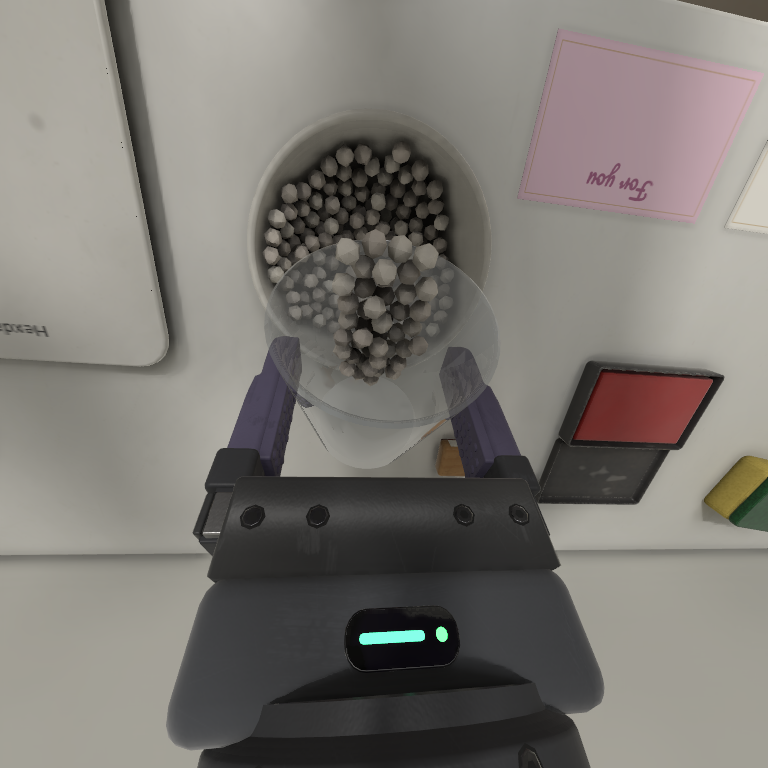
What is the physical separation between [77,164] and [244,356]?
4.80 inches

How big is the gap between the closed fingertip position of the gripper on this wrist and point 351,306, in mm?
26

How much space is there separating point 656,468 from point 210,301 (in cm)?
40.4

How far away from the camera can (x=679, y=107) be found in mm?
174

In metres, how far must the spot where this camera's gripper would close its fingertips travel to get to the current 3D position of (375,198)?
0.088

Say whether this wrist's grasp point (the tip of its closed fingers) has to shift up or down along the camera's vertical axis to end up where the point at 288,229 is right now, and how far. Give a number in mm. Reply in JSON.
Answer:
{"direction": "up", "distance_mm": 66}

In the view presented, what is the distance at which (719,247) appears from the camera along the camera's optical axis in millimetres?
211

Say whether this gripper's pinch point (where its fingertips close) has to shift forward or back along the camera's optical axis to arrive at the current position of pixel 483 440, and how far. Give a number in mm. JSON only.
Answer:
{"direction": "back", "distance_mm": 35}

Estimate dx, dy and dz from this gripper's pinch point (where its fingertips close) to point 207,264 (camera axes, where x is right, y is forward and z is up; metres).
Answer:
(-0.106, 0.058, 0.063)

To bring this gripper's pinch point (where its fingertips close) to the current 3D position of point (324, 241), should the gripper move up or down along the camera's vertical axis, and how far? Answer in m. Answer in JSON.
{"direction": "up", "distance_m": 0.066}

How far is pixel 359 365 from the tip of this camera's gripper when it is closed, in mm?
18

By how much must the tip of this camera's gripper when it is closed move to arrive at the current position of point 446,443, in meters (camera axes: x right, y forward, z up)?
(0.056, 0.118, -0.061)

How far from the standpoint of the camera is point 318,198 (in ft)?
0.506

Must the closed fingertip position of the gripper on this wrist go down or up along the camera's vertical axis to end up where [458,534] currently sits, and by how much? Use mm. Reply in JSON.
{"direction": "down", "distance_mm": 43}

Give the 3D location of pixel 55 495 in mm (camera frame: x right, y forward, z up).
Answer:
(-271, 248, -92)

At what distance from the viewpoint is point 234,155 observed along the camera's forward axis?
0.167m

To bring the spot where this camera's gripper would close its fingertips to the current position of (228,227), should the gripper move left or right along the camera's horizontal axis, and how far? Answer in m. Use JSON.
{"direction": "left", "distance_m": 0.089}

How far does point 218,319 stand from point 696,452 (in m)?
0.436

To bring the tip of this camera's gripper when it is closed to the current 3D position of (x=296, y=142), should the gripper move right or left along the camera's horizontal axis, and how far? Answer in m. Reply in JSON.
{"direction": "left", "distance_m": 0.033}

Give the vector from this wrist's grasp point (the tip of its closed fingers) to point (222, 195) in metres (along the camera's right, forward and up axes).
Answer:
(-0.089, 0.044, 0.097)
